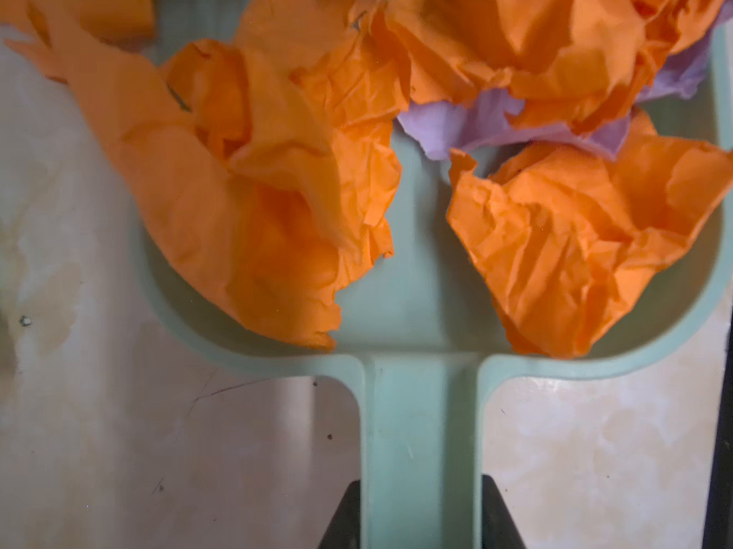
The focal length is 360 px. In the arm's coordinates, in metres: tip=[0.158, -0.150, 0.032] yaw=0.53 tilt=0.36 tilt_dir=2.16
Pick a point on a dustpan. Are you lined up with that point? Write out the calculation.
Dustpan: at (418, 414)
Spot straight below the gripper: (410, 507)
Offset right in the image ≈ 0.002 m
Offset up in the image ≈ 0.028 m
Image right, in the arm's axes = (cos(yaw), sin(yaw)) = (cos(0.53), sin(0.53)) = (0.863, 0.506)
Image up, in the arm's axes = (-sin(yaw), cos(yaw)) = (-0.506, 0.863)
Move = offset right * image right + offset up * image up = 0.002 * (0.863, 0.506) + 0.028 * (-0.506, 0.863) = (-0.012, 0.025) m
New position = tip + move = (0.158, -0.150) + (-0.012, 0.025) = (0.146, -0.125) m
Distance to move = sqrt((-0.012)^2 + 0.025^2) = 0.028 m
Lined up (within 0.02 m)? 0.028 >= 0.02, so no
